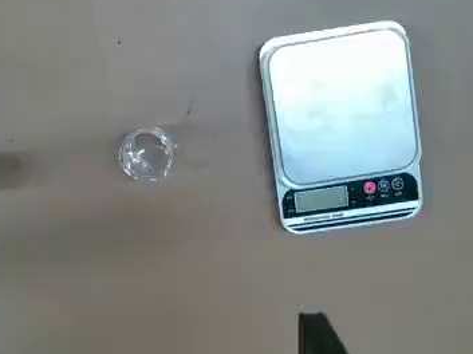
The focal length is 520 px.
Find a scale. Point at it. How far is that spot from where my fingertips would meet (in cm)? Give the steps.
Where the fingertips would meet: at (150, 317), depth ≈ 15.6 cm
Scale: at (339, 89), depth ≈ 50.4 cm
Ahead = object depth - fingertip depth = 50.4 - 15.6 = 34.8 cm
Right of the fingertips ≈ 16.5 cm
Down from the fingertips ≈ -9.9 cm
Total distance = sqrt(ahead^2 + right^2 + down^2) = sqrt(34.8^2 + 16.5^2 + (-9.9)^2) = 39.8 cm
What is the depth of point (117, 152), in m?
0.552
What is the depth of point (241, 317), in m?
0.569
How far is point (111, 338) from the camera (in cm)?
57.5
